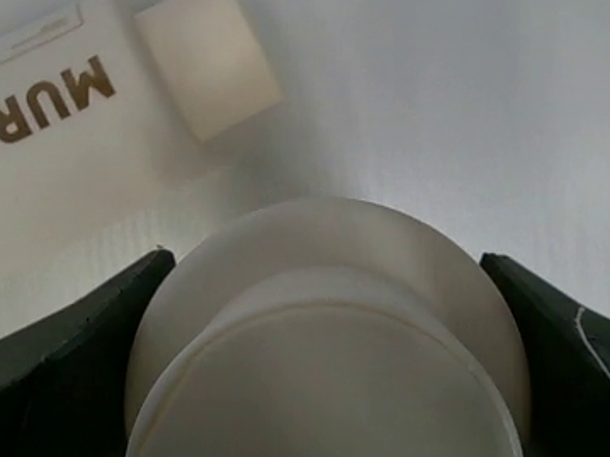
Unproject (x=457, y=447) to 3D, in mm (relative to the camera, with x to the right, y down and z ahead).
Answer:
(20, 28, 86)

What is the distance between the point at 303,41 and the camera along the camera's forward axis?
10.42 inches

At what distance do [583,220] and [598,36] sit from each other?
0.260ft

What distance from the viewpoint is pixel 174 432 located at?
0.286ft

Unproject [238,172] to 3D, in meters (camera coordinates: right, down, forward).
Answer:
(-0.026, -0.023, 0.267)

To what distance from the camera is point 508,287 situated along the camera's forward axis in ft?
0.420

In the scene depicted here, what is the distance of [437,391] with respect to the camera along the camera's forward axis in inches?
3.46

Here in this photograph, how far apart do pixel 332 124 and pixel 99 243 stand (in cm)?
10.3

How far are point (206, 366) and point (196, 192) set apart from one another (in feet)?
0.601

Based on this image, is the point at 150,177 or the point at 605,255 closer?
the point at 150,177

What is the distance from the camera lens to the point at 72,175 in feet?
0.643

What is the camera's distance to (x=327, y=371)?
0.088 meters

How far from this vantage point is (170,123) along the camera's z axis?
0.199 meters

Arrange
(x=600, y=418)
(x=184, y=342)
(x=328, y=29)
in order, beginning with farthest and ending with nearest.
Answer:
(x=328, y=29) > (x=184, y=342) > (x=600, y=418)

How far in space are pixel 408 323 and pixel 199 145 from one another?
0.132 metres

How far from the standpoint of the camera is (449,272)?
0.373ft

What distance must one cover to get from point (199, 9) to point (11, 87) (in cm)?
6.2

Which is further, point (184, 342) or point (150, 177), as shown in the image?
point (150, 177)

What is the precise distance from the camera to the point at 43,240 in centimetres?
20.0

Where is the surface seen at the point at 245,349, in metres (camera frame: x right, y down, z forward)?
(-0.008, 0.016, 0.088)

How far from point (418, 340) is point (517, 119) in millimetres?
207

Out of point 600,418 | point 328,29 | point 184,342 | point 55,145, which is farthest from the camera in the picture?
point 328,29
